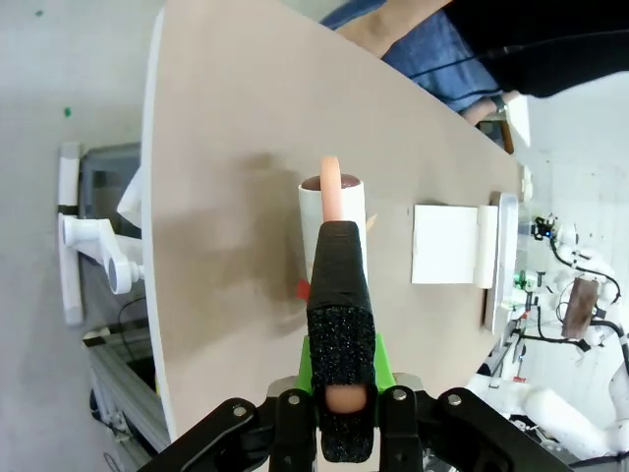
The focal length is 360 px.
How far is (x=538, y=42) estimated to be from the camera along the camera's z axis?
473 mm

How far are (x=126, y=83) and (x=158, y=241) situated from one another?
0.987 metres

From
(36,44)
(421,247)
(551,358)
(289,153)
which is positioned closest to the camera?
(289,153)

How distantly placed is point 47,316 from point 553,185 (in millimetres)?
3886

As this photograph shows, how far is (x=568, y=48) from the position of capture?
0.443 m

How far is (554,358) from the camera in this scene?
3027 mm

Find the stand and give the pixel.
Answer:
[444,245]

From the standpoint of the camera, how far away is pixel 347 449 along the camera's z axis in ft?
0.340

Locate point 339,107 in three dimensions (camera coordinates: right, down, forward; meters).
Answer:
(0.023, -0.123, 0.312)

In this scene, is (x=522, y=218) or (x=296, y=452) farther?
(x=522, y=218)

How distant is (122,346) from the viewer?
0.856m

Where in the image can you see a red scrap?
[303,289]

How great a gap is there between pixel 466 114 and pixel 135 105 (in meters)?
0.950

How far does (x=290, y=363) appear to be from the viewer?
0.938 ft

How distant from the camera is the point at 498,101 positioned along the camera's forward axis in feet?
2.594

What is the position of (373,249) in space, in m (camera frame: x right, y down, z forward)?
(0.063, 0.008, 0.373)

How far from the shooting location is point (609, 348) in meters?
2.621

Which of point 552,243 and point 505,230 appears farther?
point 552,243

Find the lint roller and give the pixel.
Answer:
(313, 221)

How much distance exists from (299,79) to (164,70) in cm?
12.0

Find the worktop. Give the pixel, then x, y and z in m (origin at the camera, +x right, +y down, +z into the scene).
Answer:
(227, 147), at (-0.058, -0.062, 0.226)
